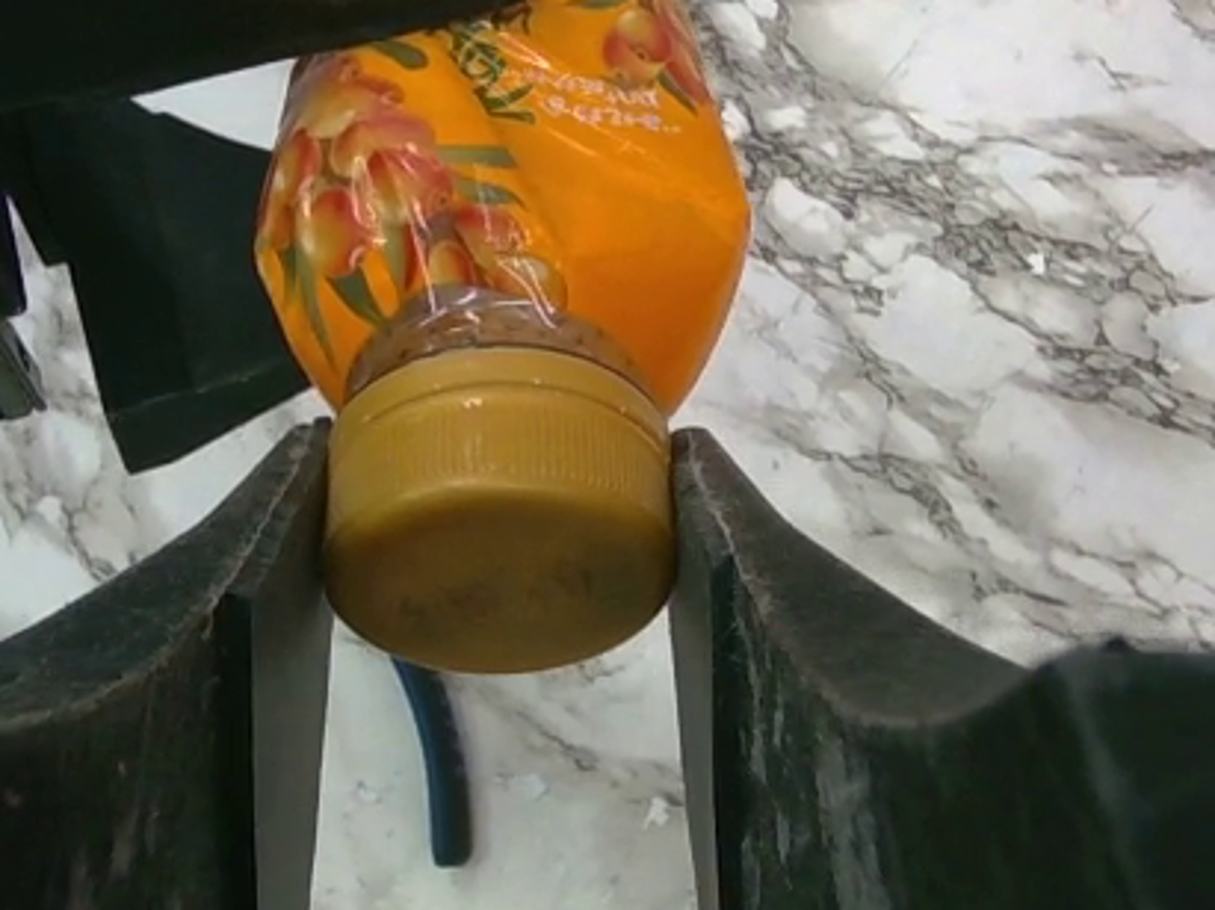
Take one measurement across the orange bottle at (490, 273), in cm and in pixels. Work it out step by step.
Physical span ≈ 6.3 cm
Edge pixels: (261, 223), (720, 324)
Span in the image = √((720 - 261)² + (324 - 223)²) = 470 px
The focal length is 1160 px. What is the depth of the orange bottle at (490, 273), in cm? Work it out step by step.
Distance = focal length × physical span / span in the image = 1160 × 6.3 / 470 = 15.5 cm
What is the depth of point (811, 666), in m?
0.076
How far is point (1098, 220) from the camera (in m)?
0.405
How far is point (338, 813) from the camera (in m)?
0.372
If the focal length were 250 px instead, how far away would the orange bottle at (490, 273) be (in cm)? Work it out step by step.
Distance = focal length × physical span / span in the image = 250 × 6.3 / 470 = 3.4 cm
